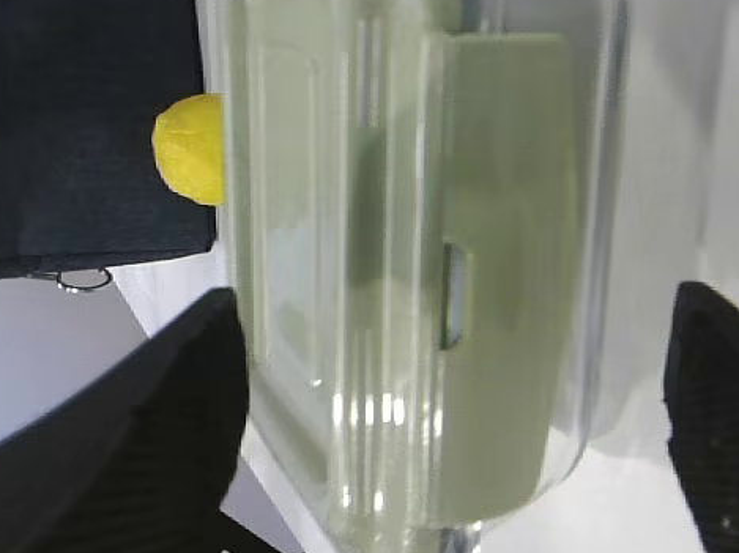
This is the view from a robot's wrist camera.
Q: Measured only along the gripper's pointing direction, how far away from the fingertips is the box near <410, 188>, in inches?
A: Close to 0.6 inches.
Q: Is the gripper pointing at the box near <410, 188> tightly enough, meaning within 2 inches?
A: yes
